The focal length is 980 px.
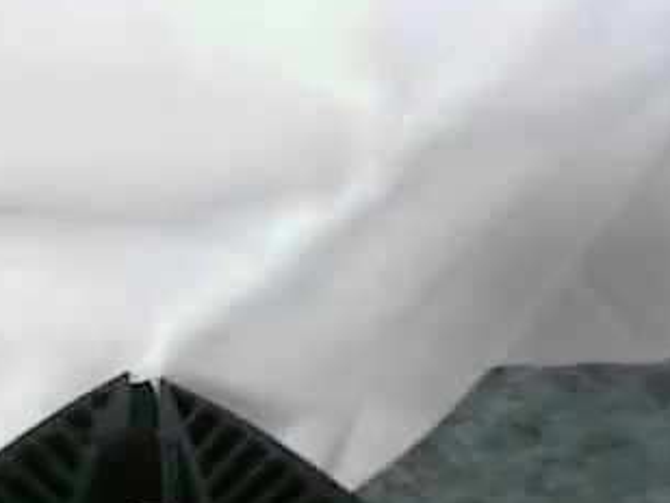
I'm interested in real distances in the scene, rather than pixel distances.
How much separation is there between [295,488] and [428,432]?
0.059 meters

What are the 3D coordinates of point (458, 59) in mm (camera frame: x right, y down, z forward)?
(15, -24, 126)

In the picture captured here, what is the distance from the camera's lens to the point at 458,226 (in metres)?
0.136

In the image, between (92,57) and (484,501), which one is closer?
(92,57)

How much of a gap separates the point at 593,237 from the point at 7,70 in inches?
3.23

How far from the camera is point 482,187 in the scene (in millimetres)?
133

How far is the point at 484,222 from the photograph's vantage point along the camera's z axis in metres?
0.136

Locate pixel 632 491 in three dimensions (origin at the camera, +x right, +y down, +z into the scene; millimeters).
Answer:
(49, 40, 169)

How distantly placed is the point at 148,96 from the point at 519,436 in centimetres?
8.2

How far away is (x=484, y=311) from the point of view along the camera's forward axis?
14.5 cm

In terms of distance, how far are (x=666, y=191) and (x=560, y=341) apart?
1.07 inches

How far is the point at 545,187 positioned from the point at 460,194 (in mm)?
11

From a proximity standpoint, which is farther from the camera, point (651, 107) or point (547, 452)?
point (547, 452)

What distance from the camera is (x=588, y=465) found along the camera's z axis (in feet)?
0.545

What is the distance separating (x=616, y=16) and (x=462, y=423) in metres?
0.069

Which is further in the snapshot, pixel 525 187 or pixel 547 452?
pixel 547 452

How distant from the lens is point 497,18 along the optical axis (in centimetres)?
12.4

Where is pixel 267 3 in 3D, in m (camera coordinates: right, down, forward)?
(-0.009, -0.031, 0.125)

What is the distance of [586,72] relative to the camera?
0.127 metres

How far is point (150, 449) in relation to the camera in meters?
0.122

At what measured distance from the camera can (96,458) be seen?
111mm
